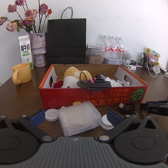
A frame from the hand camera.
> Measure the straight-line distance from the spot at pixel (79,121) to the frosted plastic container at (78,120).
0.3cm
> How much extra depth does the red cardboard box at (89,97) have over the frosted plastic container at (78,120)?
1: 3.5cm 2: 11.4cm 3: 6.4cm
3
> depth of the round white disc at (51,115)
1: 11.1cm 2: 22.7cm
2
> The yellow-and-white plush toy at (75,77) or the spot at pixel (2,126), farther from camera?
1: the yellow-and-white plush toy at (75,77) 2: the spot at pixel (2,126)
1
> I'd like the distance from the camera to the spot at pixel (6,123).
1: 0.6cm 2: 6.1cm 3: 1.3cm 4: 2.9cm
2
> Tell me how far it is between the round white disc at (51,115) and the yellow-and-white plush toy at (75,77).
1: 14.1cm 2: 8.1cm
1
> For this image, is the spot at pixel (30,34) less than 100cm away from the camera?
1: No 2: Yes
2
